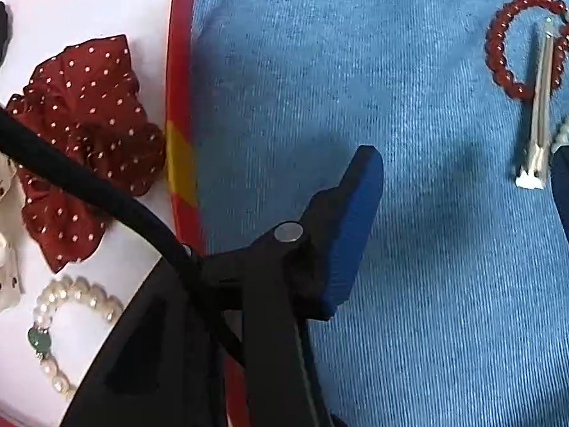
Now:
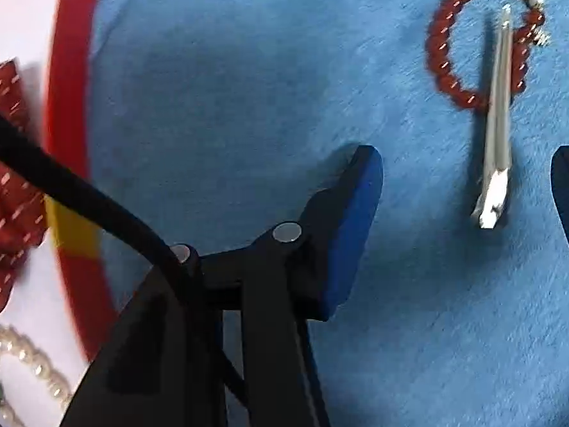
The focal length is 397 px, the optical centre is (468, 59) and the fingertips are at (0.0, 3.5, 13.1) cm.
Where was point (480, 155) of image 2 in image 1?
[525, 135]
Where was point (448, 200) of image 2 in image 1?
[497, 168]
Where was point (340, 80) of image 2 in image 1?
[420, 68]
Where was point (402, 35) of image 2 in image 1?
[467, 37]
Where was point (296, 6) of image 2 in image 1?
[380, 10]
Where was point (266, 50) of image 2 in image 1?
[357, 43]
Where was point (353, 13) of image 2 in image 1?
[428, 18]
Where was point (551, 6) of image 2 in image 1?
out of view
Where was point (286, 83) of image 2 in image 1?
[375, 70]
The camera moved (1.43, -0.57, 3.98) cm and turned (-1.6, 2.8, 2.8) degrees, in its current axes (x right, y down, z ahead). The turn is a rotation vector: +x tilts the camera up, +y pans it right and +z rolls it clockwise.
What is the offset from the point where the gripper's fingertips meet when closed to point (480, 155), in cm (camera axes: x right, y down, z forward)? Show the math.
Same point in image 1: (525, 135)
Lens distortion: small
With the camera's turn undone = (525, 135) rotated by (1.6, -2.8, -2.8) degrees = (508, 121)
Shift in y = 121 - 155 = -34 px
Pixels from centre = 121 - 59 = 62 px
Depth = (focal length × move down - pixels from centre × move ahead) / shift = (397 × (-0.57) - 62 × 3.98) / (-34) = (-226.29 - 246.76) / (-34) = -473.05 / (-34) = 13.9 cm
Right of the camera = (x - centre x) × depth / focal length = (480 - 468) × 13.9 / 397 = 0.4 cm
Down from the camera = (y - centre y) × depth / focal length = (155 - 59) × 13.9 / 397 = 3.4 cm
From the fingertips = (right, down, depth) - fingertips = (0.4, 3.4, 13.9) - (0.0, 3.5, 13.1) = (0.4, -0.1, 0.8) cm
Between the fingers? maybe
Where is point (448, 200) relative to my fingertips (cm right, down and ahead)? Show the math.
Same point in image 1: (497, 168)
Lens distortion: small
With the camera's turn undone = (497, 168) rotated by (1.6, -2.8, -2.8) degrees = (482, 155)
Shift in y = 155 - 200 = -45 px
Pixels from centre = 155 - 59 = 96 px
Depth = (focal length × move down - pixels from centre × move ahead) / shift = (397 × (-0.57) - 96 × 3.98) / (-45) = (-226.29 - 382.08) / (-45) = -608.37 / (-45) = 13.5 cm
Right of the camera ≈ -0.7 cm
Down from the camera ≈ 5.0 cm
From the fingertips = (right, down, depth) - fingertips = (-0.7, 5.0, 13.5) - (0.0, 3.5, 13.1) = (-0.7, 1.5, 0.4) cm
Between the fingers? maybe
